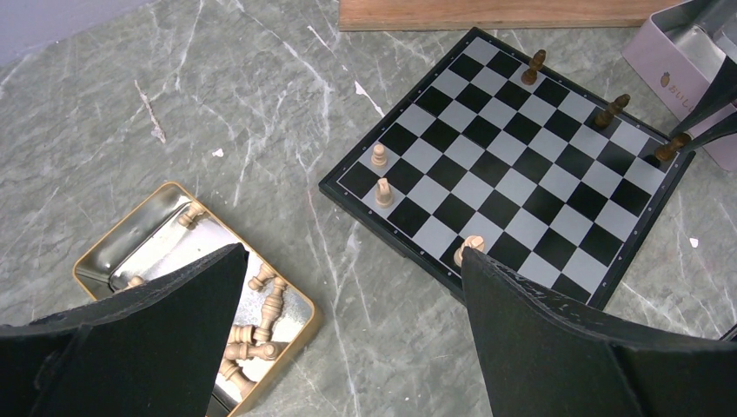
Do you know how wide the board at 507,173 is? Answer in centimetres. Leave out the unit.
28.0
Find the depth of the board at 507,173. Answer in centimetres. Leave out the unit.
38.3
Can you measure the pink box at 676,74 to the board at 507,173? Answer in centimetres. Leave out the unit.
22.8
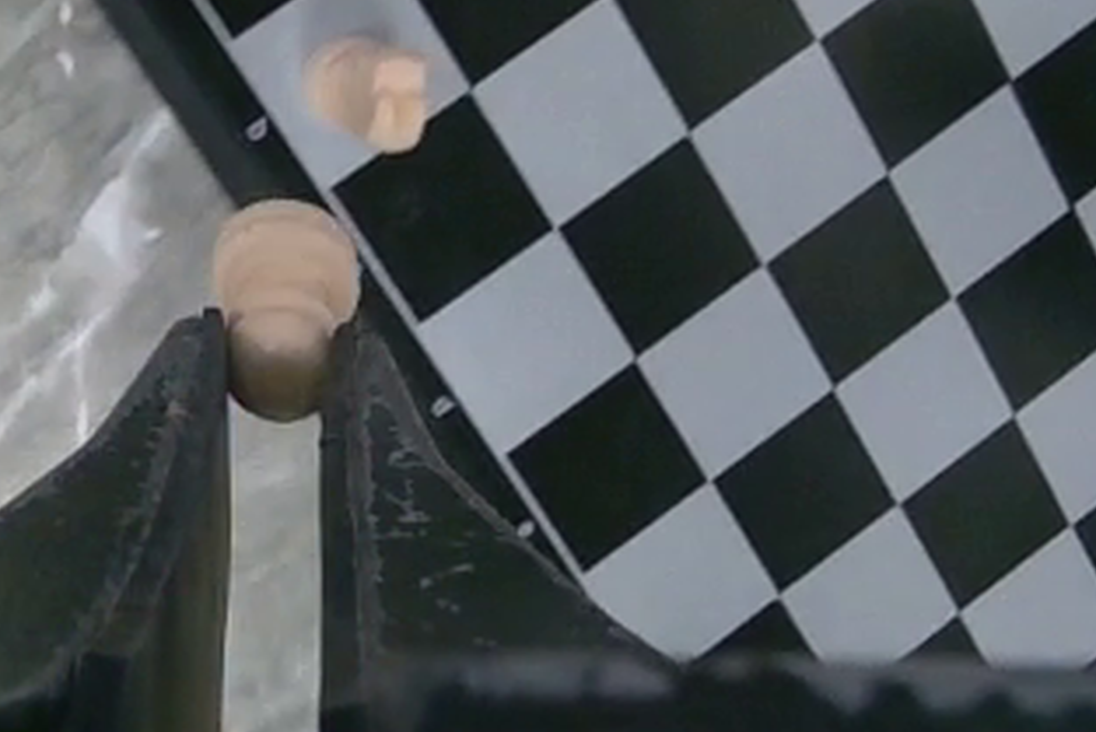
Do you know how wide the light tan pawn at 278,246 is? Answer in centimetres. Leave out the unit.
1.4
Find the depth of the light tan pawn at 278,246. Answer in centimetres. Leave out the unit.
16.2
